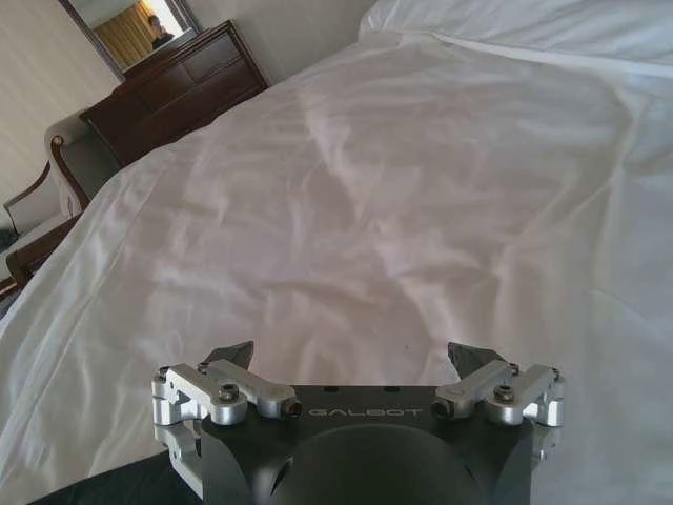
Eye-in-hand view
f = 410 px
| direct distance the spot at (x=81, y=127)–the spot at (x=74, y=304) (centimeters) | 256.0 |
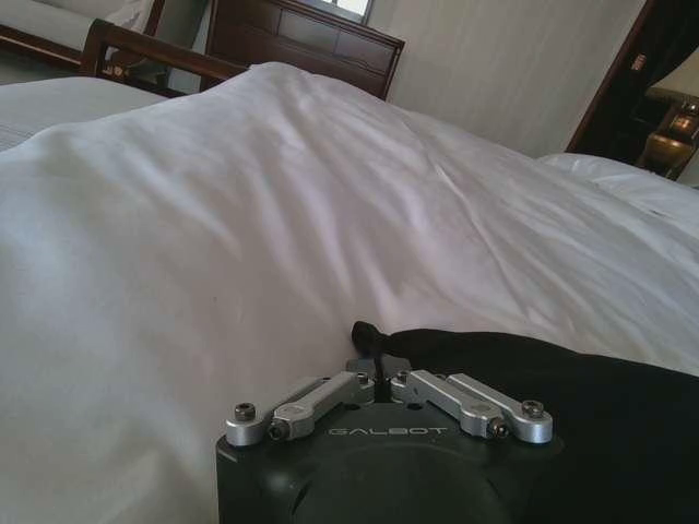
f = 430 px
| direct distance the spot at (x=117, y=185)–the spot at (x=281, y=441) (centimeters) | 20.4 |
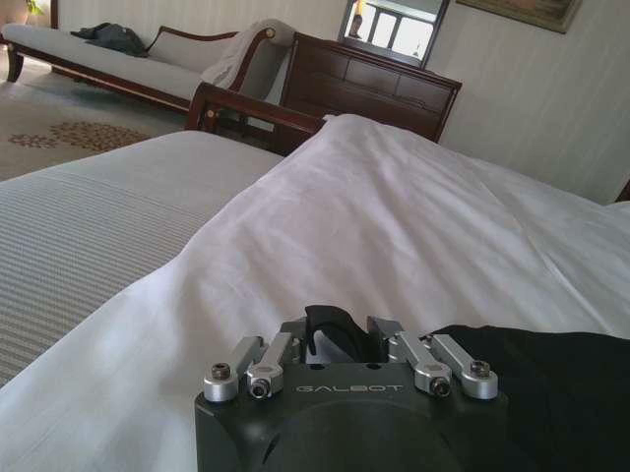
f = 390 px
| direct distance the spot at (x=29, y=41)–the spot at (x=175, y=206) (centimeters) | 280.2 |
